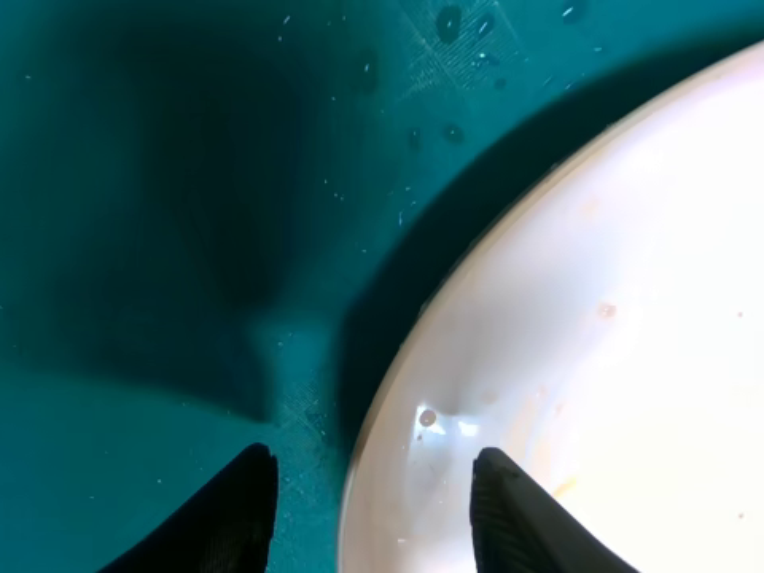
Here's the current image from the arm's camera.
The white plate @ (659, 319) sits 6.3 cm from the gripper's fingertips.
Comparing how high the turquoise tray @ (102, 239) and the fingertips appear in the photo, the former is higher.
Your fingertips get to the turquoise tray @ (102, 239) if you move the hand 4.6 cm to the left, 4.1 cm up and 1.2 cm forward.
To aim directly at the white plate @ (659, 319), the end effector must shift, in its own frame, up.
